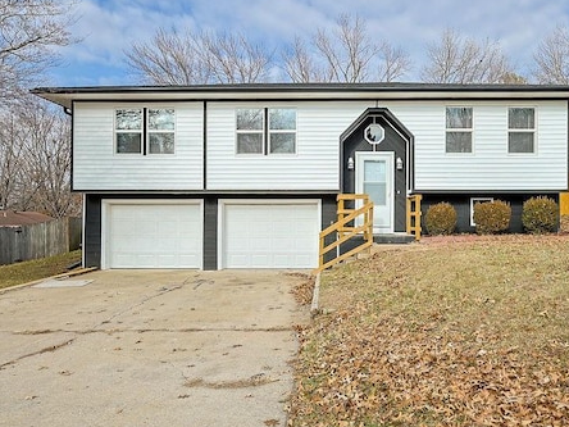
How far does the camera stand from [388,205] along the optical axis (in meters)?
13.8

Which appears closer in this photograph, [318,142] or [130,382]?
[130,382]

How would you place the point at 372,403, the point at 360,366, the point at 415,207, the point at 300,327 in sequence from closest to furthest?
the point at 372,403
the point at 360,366
the point at 300,327
the point at 415,207

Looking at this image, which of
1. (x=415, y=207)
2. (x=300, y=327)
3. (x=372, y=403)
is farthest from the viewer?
(x=415, y=207)

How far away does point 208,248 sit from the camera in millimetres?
14263

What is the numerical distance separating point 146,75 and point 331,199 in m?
23.1

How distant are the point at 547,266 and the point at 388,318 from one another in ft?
9.24

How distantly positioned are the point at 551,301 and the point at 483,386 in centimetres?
218

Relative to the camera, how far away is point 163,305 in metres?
8.97

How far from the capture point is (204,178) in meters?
14.1

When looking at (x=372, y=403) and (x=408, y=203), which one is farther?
(x=408, y=203)

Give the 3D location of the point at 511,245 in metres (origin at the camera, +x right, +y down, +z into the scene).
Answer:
(4.71, 0.66, 9.53)

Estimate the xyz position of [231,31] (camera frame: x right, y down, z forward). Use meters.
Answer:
(-3.49, -12.11, 32.15)

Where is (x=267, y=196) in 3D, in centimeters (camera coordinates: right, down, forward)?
(-50, -49, 1423)

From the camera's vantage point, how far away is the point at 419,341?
4897 millimetres

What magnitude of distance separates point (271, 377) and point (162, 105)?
11146mm

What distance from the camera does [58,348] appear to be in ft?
21.0

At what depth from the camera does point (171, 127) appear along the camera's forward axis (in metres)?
14.3

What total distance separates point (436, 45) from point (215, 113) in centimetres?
2201

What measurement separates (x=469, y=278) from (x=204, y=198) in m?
9.26

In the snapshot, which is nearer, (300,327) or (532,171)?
(300,327)

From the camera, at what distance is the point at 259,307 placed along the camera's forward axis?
8590 millimetres

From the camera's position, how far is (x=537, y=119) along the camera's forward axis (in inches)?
521
